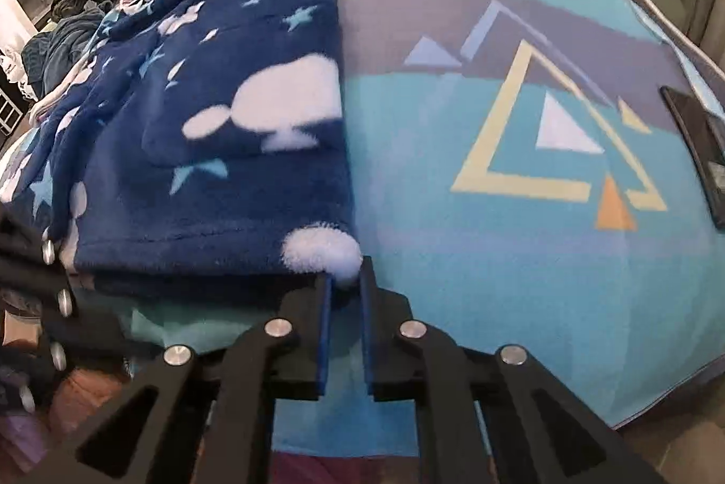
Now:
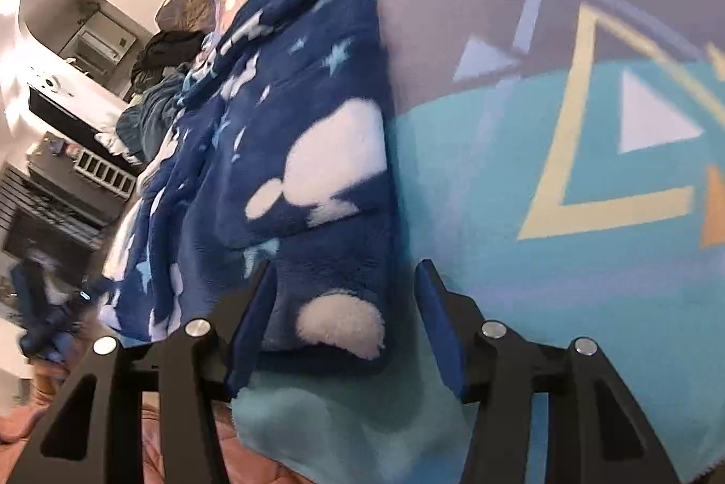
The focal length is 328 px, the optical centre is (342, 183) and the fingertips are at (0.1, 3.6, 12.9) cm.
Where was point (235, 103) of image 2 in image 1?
[173, 39]
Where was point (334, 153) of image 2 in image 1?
[293, 93]
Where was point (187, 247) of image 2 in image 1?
[102, 163]
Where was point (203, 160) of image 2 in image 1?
[127, 86]
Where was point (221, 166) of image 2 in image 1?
[149, 93]
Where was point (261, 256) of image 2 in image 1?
[199, 175]
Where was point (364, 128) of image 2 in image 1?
[325, 79]
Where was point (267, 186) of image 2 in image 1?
[210, 111]
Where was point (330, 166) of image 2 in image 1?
[288, 103]
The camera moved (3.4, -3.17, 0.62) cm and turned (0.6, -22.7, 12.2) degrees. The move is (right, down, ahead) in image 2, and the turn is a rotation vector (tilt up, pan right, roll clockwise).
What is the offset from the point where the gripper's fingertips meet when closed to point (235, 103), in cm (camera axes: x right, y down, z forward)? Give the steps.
Same point in image 1: (173, 39)
Lens distortion: too large to triangulate
Estimated depth ≈ 32.2 cm
Right of the camera ≈ -11.1 cm
Down from the camera ≈ -8.3 cm
Offset = (right, down, depth) − fingertips = (-11.1, -8.3, 32.2) − (0.1, 3.6, 12.9) = (-11.2, -11.9, 19.3) cm
Would closing now pinch that exact spot? no
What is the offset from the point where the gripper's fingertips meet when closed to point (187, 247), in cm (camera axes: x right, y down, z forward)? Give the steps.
Same point in image 1: (102, 163)
Lens distortion: too large to triangulate
Estimated depth ≈ 21.9 cm
Right of the camera ≈ -11.4 cm
Down from the camera ≈ 4.7 cm
Offset = (right, down, depth) − fingertips = (-11.4, 4.7, 21.9) − (0.1, 3.6, 12.9) = (-11.5, 1.1, 9.0) cm
Would closing now pinch that exact spot? no
